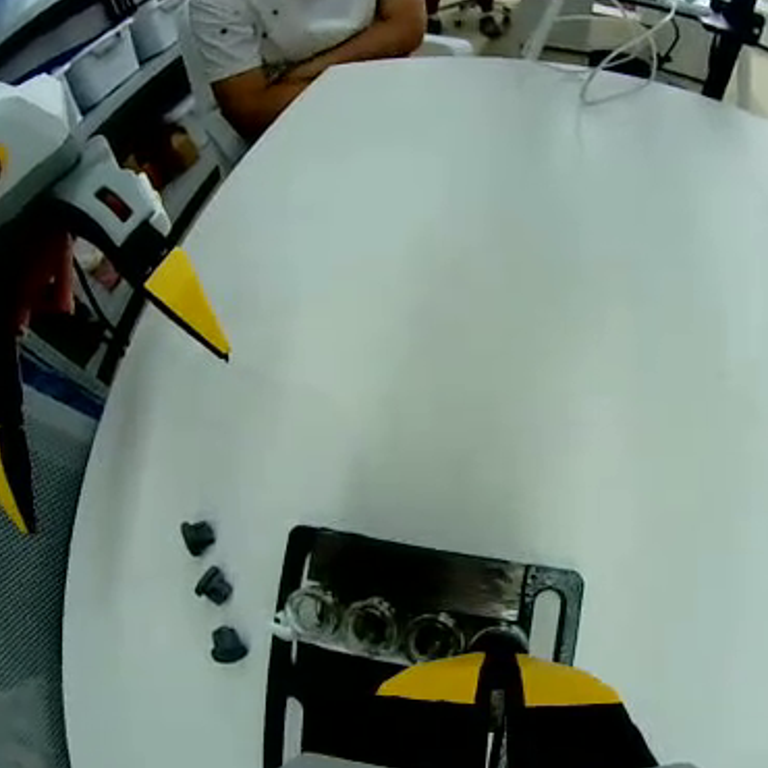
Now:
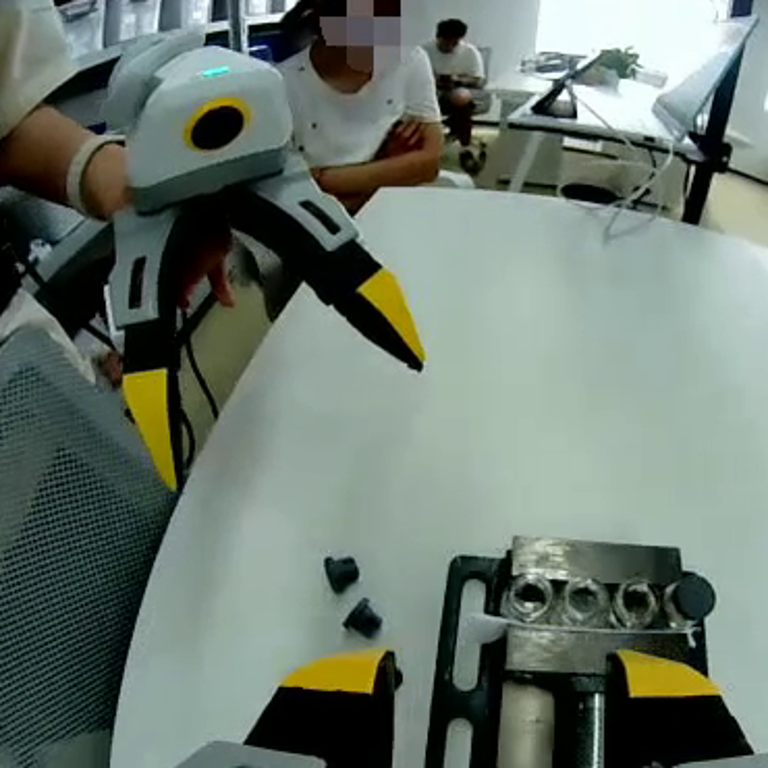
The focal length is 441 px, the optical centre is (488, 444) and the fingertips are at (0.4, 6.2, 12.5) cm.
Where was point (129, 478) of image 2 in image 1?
[60, 449]
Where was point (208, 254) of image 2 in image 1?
[35, 274]
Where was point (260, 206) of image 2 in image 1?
[63, 208]
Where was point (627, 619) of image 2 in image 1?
[415, 658]
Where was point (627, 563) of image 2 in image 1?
[438, 582]
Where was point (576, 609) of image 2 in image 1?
[359, 636]
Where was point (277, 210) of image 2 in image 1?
[75, 209]
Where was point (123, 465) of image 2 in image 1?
[53, 441]
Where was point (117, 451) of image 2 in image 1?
[45, 429]
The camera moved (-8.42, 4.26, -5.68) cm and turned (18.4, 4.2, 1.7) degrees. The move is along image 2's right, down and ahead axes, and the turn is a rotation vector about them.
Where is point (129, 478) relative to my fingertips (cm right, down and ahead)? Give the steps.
Same point in image 1: (60, 449)
Lens distortion: too large to triangulate
Estimated depth ≈ 21.7 cm
Right of the camera ≈ -23.5 cm
Down from the camera ≈ 2.2 cm
Offset = (right, down, depth) - fingertips = (-23.5, 2.2, 21.7) - (0.4, 6.2, 12.5) = (-23.9, -4.0, 9.2) cm
Would closing now pinch that exact spot? no
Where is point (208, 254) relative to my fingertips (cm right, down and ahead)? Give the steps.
Same point in image 1: (35, 274)
Lens distortion: too large to triangulate
Estimated depth ≈ 17.5 cm
Right of the camera ≈ -14.2 cm
Down from the camera ≈ -9.7 cm
Offset = (right, down, depth) - fingertips = (-14.2, -9.7, 17.5) - (0.4, 6.2, 12.5) = (-14.6, -15.9, 5.0) cm
Would closing now pinch that exact spot? no
